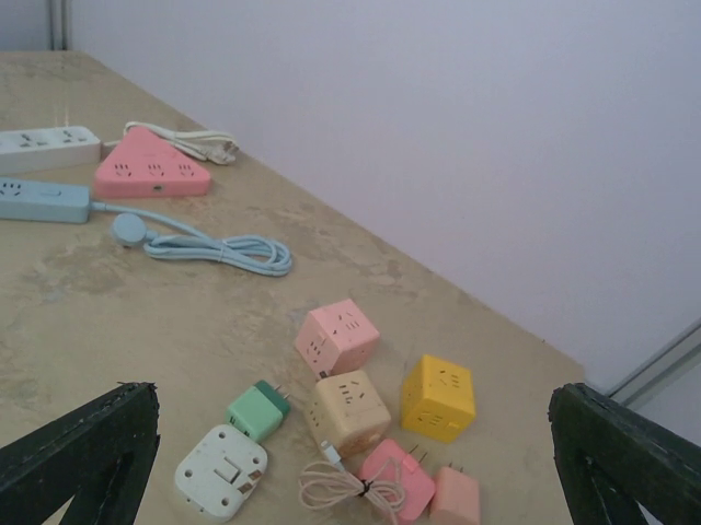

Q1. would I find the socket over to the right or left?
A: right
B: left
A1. B

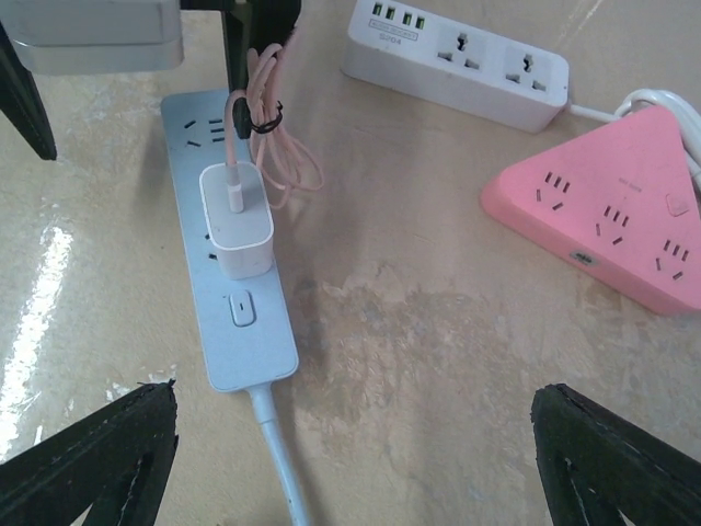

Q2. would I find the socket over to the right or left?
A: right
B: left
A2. A

